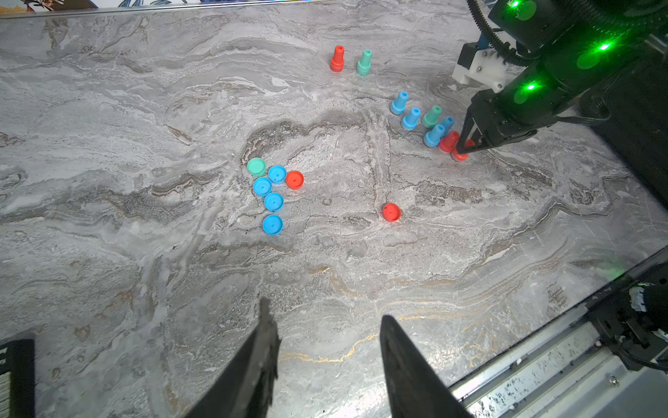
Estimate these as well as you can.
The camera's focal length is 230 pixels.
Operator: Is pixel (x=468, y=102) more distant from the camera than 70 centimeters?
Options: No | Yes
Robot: No
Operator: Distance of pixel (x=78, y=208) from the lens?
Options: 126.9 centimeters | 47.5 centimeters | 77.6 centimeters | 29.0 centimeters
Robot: 29.0 centimeters
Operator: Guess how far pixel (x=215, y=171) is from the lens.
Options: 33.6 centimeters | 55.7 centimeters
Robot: 33.6 centimeters
